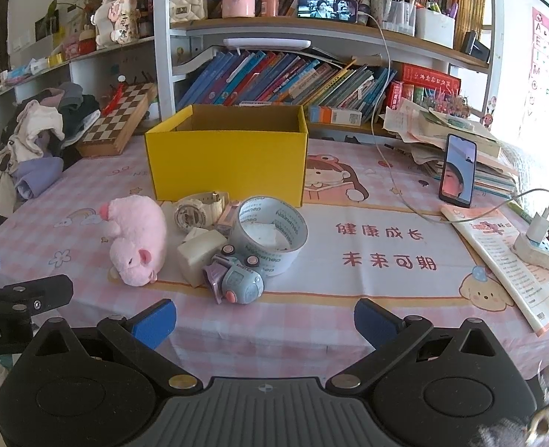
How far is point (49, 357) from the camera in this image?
4.9cm

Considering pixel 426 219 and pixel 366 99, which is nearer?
pixel 426 219

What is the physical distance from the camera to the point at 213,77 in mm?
723

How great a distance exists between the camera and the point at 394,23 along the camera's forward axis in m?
0.51

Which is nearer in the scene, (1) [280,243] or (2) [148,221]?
(2) [148,221]

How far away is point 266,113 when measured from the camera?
0.54 metres

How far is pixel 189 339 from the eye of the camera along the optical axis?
9.92 inches

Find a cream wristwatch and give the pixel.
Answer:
(199, 210)

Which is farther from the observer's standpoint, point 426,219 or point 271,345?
point 426,219

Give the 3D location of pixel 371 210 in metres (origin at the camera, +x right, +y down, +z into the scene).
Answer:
(0.157, -0.021, 0.427)

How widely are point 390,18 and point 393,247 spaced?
58.1 centimetres

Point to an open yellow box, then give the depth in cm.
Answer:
(229, 162), 38.4 cm

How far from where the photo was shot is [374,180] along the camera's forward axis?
0.53m

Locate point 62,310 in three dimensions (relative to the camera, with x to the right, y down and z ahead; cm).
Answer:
(-26.7, 10.7, 26.3)

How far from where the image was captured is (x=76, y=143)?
1.943 ft

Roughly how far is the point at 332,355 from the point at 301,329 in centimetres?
4.0

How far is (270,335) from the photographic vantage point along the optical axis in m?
0.24

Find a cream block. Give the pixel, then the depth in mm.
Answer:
(199,255), 272 mm

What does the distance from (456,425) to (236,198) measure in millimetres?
402

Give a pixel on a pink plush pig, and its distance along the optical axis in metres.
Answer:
(138, 240), 0.263 metres

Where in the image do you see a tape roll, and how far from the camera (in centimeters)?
[273,233], 32.5 centimeters

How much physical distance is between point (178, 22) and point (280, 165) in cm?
56.1

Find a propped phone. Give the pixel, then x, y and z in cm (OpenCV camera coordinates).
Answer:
[459, 169], at (38.4, -11.4, 47.6)
